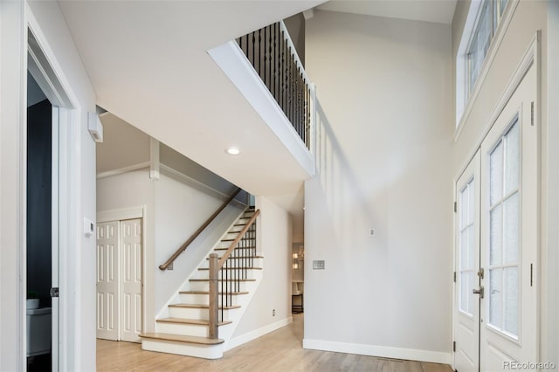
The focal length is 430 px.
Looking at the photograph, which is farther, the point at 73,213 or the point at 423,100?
the point at 423,100

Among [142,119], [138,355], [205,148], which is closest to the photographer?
[142,119]

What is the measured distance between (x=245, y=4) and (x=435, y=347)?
14.3 ft

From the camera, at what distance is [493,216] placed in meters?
2.80

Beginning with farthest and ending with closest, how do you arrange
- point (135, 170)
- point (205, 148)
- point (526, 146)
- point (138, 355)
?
point (135, 170)
point (138, 355)
point (205, 148)
point (526, 146)

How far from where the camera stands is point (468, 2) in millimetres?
3879

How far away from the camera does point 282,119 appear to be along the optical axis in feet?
13.4

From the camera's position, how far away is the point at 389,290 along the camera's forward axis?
5.09 metres

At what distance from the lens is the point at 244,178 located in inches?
218

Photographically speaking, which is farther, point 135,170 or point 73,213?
point 135,170

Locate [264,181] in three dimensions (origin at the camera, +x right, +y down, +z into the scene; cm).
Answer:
(-20, -6, 568)

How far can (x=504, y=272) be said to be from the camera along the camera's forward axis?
2.45 meters

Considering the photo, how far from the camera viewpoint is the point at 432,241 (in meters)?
4.99

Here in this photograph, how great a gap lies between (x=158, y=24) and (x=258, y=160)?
264 cm

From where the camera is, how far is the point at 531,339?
6.07 feet

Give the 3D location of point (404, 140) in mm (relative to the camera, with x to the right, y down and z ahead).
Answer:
(1550, -567, 5270)

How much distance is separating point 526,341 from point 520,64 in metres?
1.32

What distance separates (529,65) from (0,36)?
2.12 metres

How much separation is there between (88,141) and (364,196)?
3577 millimetres

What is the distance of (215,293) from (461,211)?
2936 millimetres

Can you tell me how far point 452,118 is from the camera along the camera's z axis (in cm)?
503

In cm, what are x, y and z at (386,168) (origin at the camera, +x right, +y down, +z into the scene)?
(133, -21, 530)

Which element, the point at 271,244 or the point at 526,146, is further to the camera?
the point at 271,244
